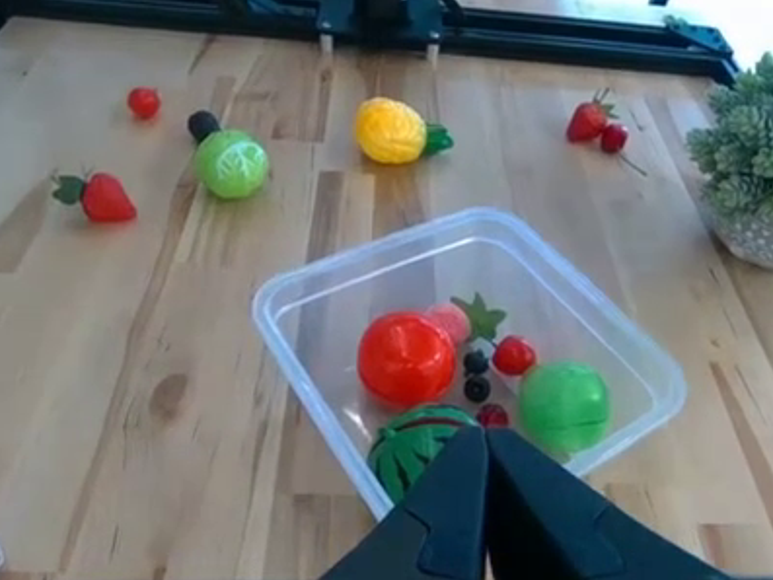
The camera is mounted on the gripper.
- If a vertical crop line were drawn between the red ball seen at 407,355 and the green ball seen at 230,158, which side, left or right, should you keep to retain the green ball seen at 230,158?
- Left.
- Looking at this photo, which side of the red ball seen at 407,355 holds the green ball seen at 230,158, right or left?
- Left.
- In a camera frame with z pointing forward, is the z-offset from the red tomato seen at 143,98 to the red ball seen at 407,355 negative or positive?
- Negative.
